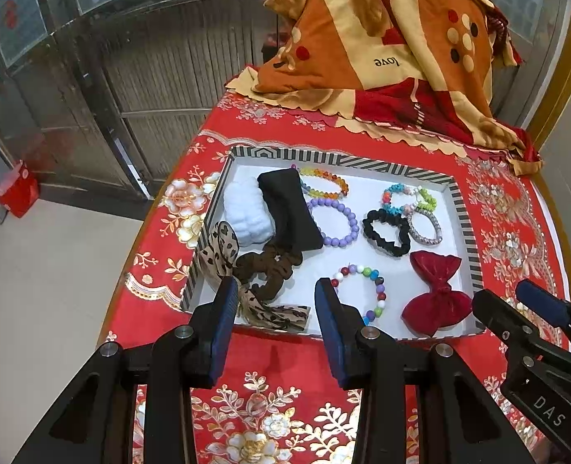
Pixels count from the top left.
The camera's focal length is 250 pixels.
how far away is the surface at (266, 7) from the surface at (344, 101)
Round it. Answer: 36 centimetres
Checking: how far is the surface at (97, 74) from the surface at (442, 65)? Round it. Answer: 116 centimetres
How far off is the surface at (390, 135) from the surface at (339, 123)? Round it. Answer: 10 centimetres
